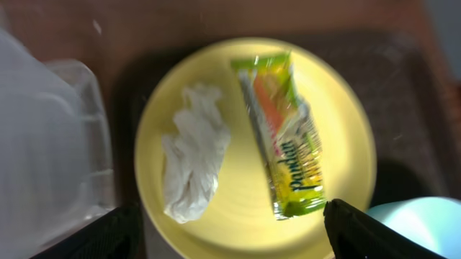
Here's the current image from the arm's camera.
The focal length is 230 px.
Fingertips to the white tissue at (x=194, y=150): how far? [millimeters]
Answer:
approx. 85 millimeters
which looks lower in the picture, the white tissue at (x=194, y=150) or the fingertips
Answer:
the fingertips
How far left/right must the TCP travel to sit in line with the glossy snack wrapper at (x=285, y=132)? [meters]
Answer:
0.044 meters right
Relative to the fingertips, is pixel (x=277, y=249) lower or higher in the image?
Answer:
lower
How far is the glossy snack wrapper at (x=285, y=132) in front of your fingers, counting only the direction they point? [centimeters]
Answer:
approx. 10.0 centimeters
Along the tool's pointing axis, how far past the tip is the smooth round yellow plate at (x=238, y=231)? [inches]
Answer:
approx. 2.3 inches
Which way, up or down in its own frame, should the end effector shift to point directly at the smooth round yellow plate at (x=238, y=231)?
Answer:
down
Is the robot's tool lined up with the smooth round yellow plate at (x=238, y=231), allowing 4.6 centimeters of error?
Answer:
no
